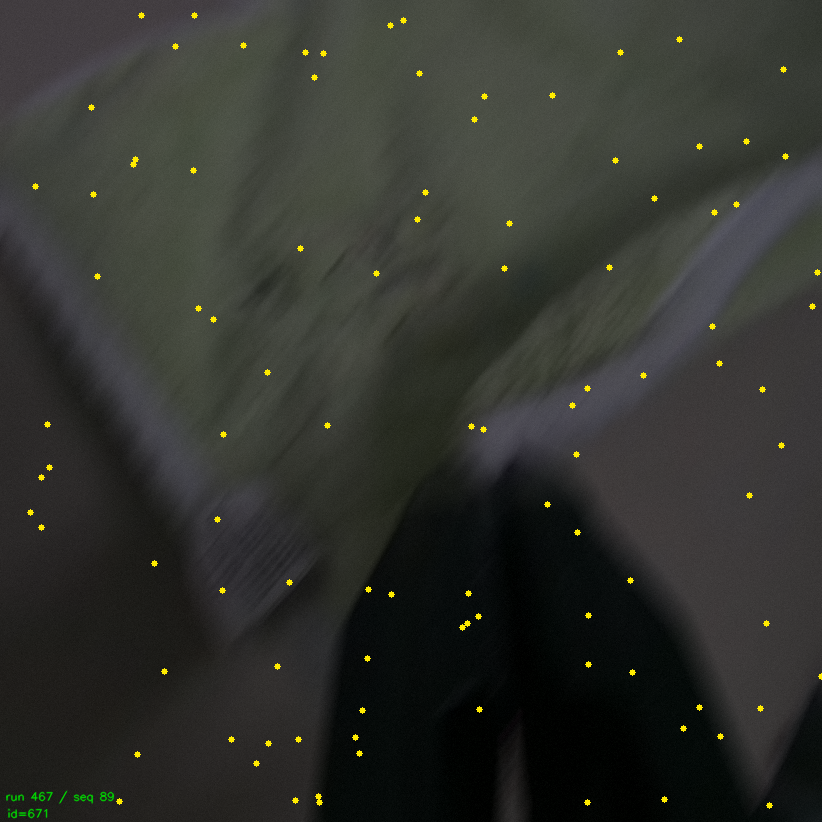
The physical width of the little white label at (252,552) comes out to 1.9 cm.
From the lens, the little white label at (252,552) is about 10.8 cm away.
